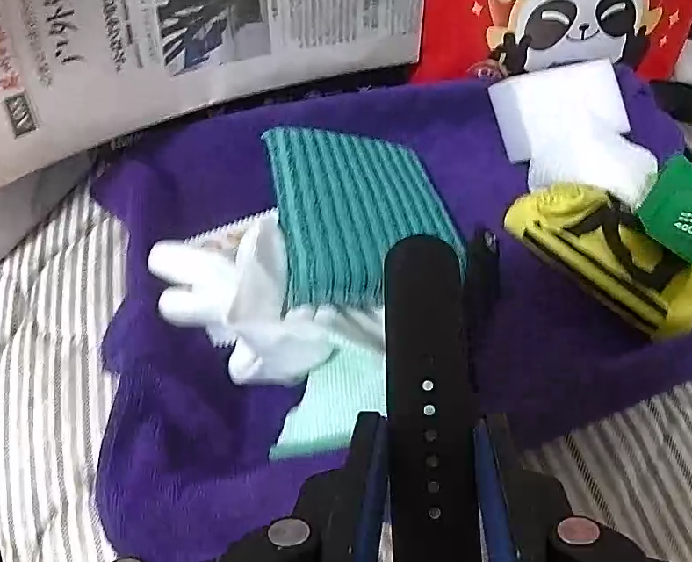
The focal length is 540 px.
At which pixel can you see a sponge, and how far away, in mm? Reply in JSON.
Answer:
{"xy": [558, 109], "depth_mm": 283}

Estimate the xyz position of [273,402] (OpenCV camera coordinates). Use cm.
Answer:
(-3.1, 5.0, 22.0)

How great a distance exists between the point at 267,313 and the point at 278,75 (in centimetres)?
16.3

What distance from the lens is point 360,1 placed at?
0.279 m

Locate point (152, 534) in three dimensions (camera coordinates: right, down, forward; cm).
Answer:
(-7.1, 8.7, 16.5)

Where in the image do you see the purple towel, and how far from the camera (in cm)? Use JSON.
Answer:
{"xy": [193, 447], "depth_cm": 18.5}

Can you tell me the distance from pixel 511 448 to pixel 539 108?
239 millimetres

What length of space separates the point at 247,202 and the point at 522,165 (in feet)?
0.545

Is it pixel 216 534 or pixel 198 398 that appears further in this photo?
pixel 198 398

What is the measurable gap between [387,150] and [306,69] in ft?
0.231

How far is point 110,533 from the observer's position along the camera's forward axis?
16.6 centimetres

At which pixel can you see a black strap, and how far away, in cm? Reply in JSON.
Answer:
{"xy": [430, 385], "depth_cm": 12.7}

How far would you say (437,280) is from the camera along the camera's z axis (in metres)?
0.141

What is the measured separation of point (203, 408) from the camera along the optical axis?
196mm

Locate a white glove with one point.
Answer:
(228, 298)

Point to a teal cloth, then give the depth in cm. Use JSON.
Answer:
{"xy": [351, 210], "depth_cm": 24.8}

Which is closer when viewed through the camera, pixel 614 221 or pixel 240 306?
pixel 240 306

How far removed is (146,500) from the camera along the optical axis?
0.540 feet

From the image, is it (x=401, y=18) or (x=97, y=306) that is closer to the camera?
(x=97, y=306)

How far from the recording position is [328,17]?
282mm

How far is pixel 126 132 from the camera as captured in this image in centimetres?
26.2

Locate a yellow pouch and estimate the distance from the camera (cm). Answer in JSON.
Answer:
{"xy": [606, 245], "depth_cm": 23.7}

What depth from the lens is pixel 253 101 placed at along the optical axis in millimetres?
304
